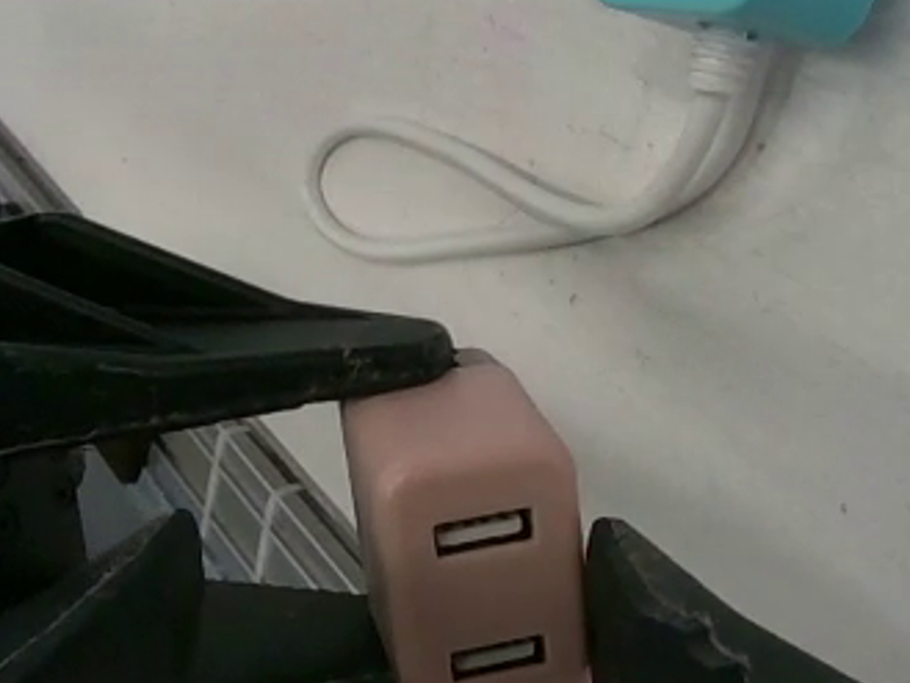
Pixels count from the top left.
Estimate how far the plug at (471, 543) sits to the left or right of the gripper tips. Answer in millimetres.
11 mm right
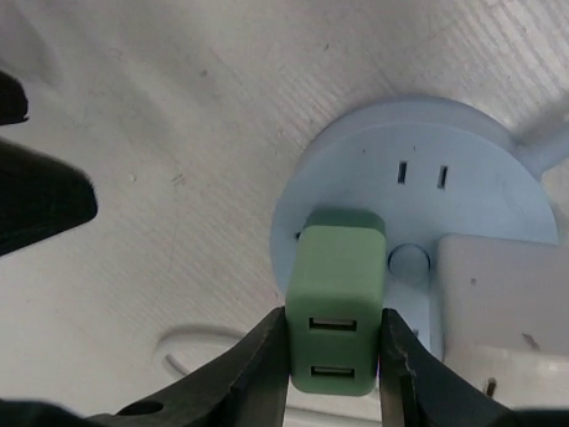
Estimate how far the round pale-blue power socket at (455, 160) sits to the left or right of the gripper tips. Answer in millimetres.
37 mm right
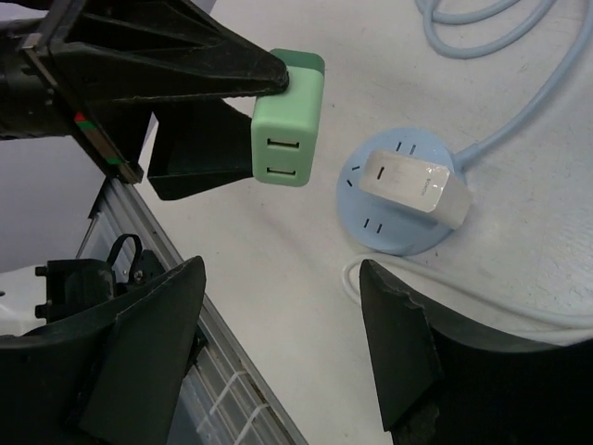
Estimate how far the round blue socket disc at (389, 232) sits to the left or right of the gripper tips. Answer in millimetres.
77 mm right
